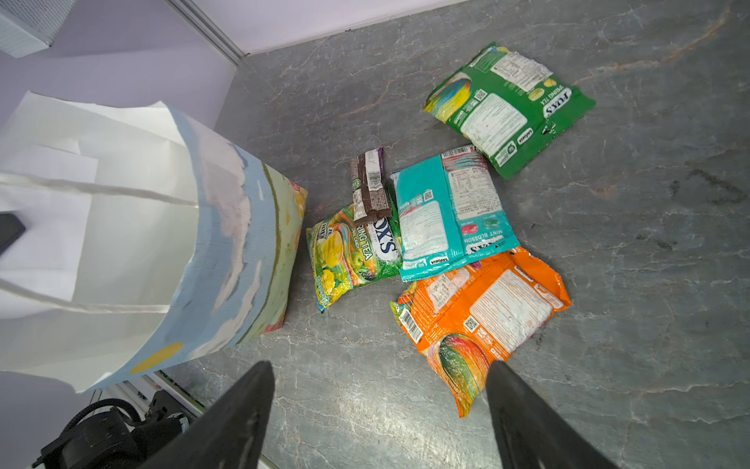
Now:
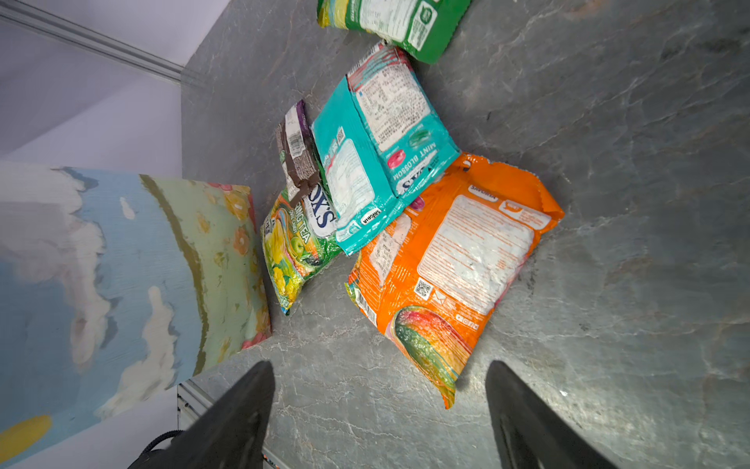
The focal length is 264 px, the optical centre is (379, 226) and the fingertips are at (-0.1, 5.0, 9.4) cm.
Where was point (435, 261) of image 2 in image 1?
[484, 307]
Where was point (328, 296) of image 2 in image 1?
[361, 308]
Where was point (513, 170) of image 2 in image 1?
[545, 266]
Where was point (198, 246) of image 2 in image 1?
[282, 235]
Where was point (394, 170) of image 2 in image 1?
[466, 236]
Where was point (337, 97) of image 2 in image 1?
[429, 166]
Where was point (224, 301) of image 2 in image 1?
[278, 286]
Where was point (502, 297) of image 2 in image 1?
[520, 345]
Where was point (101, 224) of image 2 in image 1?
[251, 200]
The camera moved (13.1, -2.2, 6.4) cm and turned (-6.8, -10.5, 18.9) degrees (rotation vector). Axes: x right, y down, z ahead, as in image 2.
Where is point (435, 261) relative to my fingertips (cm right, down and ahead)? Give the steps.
Same point in image 1: (484, 307)
Lens distortion: small
Corrected for the turn = (484, 307) rotated by (6.8, 10.5, -18.9) degrees = (559, 231)
Shift in x = 559 - 435 = 124 px
Pixels from centre = 559 - 379 = 180 px
Depth = (focal length * move right - pixels from centre * move ahead) / shift = (264 * 13.1 - 180 * 6.4) / 124 = (3458.4 - 1152) / 124 = 2306.4 / 124 = 18.6 cm
Right of the camera ~ 4.0 cm
Down from the camera ~ 2.3 cm
Offset = (right, down, depth) - fingertips = (4.0, 2.3, 18.6) - (-0.1, 5.0, 9.4) = (4.1, -2.7, 9.2) cm
Between the fingers? no
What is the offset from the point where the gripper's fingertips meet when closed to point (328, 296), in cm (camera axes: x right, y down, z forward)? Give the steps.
Same point in image 1: (361, 308)
Lens distortion: small
Corrected for the turn = (361, 308) rotated by (6.8, 10.5, -18.9) degrees = (431, 269)
Shift in x = 431 - 328 = 103 px
Pixels from centre = 431 - 379 = 52 px
Depth = (focal length * move right - pixels from centre * move ahead) / shift = (264 * 13.1 - 52 * 6.4) / 103 = (3458.4 - 332.8) / 103 = 3125.6 / 103 = 30.3 cm
Right of the camera ~ -5.9 cm
Down from the camera ~ 7.6 cm
Offset = (right, down, depth) - fingertips = (-5.9, 7.6, 30.3) - (-0.1, 5.0, 9.4) = (-5.8, 2.6, 20.9) cm
Between the fingers? no
